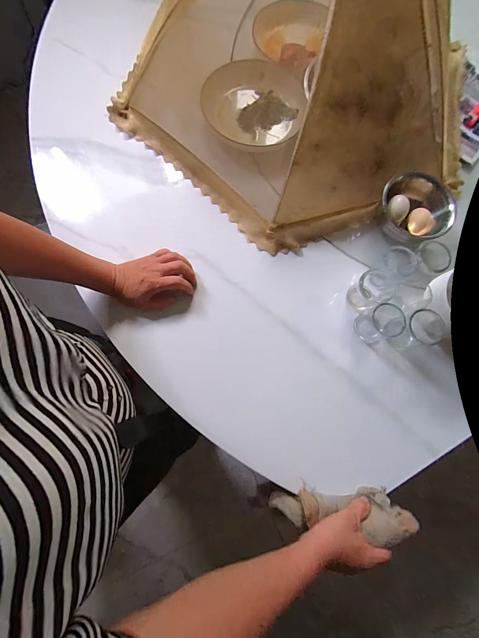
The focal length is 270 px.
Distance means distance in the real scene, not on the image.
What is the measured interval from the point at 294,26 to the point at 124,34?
515 millimetres

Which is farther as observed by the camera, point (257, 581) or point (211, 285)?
point (211, 285)

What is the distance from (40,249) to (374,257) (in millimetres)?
520

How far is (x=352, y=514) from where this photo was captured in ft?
1.237

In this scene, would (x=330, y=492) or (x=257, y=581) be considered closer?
(x=257, y=581)

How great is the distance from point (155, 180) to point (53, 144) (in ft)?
0.686

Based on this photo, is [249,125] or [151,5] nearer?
[249,125]

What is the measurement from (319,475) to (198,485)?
3.040 ft

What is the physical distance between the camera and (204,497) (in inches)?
44.18

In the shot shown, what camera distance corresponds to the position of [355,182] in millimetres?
477

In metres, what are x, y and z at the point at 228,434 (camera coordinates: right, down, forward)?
(-0.018, 0.182, 0.427)

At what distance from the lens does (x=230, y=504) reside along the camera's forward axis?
1090 millimetres

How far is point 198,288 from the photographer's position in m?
0.475

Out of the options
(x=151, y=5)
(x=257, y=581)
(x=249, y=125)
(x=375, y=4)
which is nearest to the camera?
(x=257, y=581)

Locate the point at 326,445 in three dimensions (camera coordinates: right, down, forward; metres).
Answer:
(0.139, 0.203, 0.435)

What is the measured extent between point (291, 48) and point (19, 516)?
85.7 centimetres

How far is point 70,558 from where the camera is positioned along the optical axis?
0.159 metres

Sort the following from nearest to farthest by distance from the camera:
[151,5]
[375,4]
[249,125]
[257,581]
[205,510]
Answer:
[257,581]
[375,4]
[249,125]
[151,5]
[205,510]

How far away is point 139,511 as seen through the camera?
43.26 inches

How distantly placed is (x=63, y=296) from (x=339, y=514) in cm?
50.7

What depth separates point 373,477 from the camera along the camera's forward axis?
42.6 centimetres

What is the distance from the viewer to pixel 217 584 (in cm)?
28.4

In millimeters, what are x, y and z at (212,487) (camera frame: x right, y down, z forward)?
(-115, 713, 1148)
